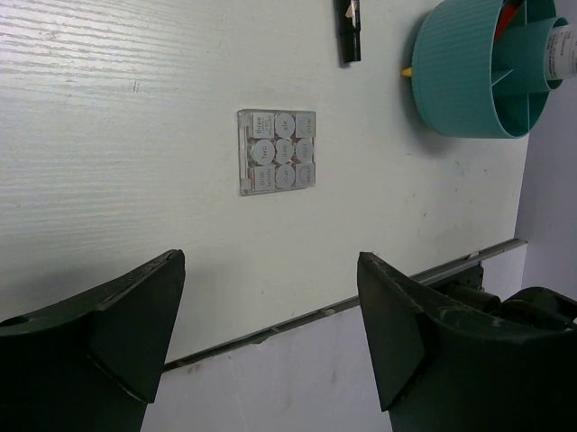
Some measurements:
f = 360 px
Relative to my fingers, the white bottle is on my right.
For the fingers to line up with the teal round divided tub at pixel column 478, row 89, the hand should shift 0.179 m to the right.
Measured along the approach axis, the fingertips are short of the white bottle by 0.221 m.
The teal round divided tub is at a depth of 0.312 m.
